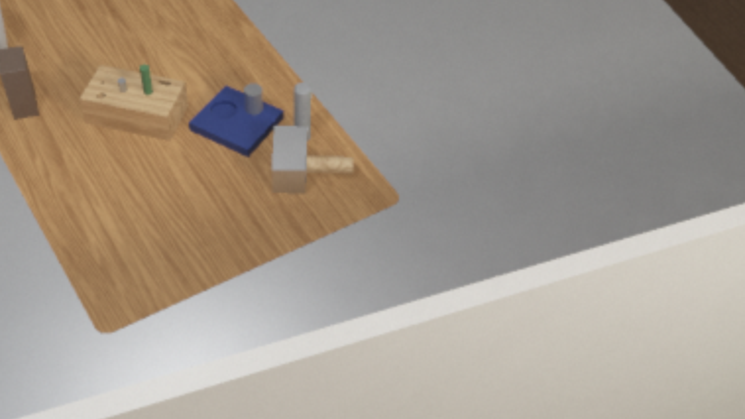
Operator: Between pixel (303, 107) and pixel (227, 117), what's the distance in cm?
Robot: 11 centimetres
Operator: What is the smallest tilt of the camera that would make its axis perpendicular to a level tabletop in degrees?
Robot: 41 degrees
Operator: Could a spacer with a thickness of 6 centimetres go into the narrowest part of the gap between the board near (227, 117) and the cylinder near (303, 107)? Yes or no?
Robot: No
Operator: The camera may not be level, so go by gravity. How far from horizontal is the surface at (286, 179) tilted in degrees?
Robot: 88 degrees
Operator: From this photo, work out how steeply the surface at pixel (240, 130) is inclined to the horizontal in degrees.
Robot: 0 degrees
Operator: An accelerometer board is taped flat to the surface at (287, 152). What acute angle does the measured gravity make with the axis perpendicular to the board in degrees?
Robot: 0 degrees
